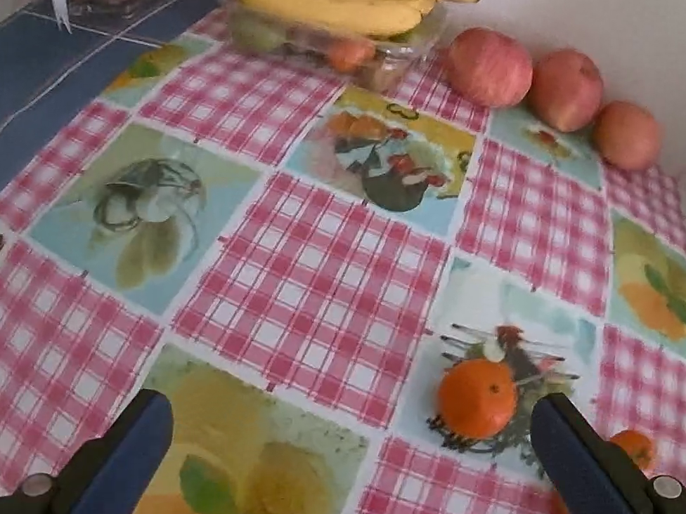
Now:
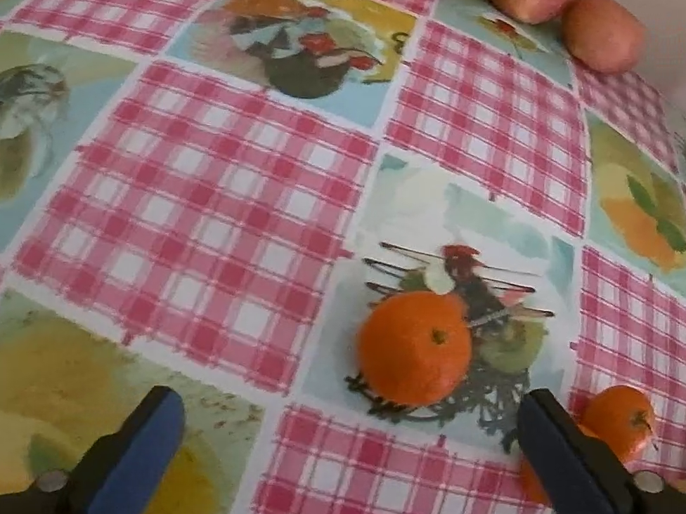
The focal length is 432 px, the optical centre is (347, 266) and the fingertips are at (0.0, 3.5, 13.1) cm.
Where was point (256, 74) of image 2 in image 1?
[357, 189]
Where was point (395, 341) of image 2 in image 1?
[465, 391]
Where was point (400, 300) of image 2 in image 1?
[467, 365]
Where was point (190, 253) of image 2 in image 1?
[316, 327]
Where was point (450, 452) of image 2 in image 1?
[499, 476]
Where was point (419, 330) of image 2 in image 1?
[481, 383]
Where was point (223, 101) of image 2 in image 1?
[333, 210]
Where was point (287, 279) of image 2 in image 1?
[387, 349]
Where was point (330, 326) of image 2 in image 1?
[417, 383]
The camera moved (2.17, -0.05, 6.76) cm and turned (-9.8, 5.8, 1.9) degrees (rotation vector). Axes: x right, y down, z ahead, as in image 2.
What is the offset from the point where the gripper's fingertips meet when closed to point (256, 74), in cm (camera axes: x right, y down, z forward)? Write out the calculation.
In image 1: (357, 189)
Lens distortion: too large to triangulate
Depth ≈ 19.7 cm
Right of the camera ≈ -4.6 cm
Down from the camera ≈ -9.6 cm
Offset = (right, down, depth) − fingertips = (-4.6, -9.6, 19.7) − (0.0, 3.5, 13.1) = (-4.6, -13.1, 6.6) cm
Would the fingertips close on that exact spot? no
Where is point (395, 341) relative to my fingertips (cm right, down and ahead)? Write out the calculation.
In image 1: (465, 391)
Lens distortion: too large to triangulate
Depth ≈ 13.6 cm
Right of the camera = (x − centre x) × depth / focal length = (395 − 347) × 13.6 / 432 = 1.5 cm
Down from the camera = (y − centre y) × depth / focal length = (341 − 266) × 13.6 / 432 = 2.4 cm
Offset = (right, down, depth) − fingertips = (1.5, 2.4, 13.6) − (0.0, 3.5, 13.1) = (1.5, -1.1, 0.5) cm
Would the fingertips close on that exact spot? maybe
